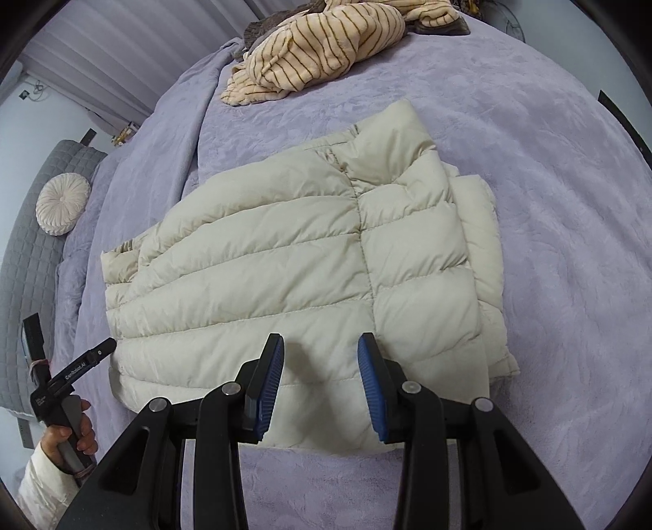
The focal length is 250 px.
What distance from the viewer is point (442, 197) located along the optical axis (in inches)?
5.51

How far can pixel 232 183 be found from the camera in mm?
178

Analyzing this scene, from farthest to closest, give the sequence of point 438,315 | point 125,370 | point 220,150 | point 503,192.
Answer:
point 220,150 > point 125,370 > point 503,192 > point 438,315

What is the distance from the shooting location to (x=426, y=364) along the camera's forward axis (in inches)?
4.68

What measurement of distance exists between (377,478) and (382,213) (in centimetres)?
20.0

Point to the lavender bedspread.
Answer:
[549, 228]

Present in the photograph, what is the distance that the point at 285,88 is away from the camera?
0.330 m

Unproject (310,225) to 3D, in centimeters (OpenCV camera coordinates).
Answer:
(-0.6, -3.3, 15.3)

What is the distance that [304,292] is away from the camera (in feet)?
0.477

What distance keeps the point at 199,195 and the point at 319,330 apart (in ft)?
0.515

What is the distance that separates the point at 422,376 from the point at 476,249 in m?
0.092

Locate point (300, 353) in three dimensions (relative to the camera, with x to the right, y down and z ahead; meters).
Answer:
(-0.011, 0.041, 0.134)

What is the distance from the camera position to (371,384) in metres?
0.085

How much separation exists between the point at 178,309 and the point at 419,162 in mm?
207

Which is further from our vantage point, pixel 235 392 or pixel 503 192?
pixel 503 192

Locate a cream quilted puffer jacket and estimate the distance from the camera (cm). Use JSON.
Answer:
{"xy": [301, 261], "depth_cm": 14.8}

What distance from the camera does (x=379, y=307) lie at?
136 millimetres

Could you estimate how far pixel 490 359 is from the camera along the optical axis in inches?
5.09

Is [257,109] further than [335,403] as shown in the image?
Yes
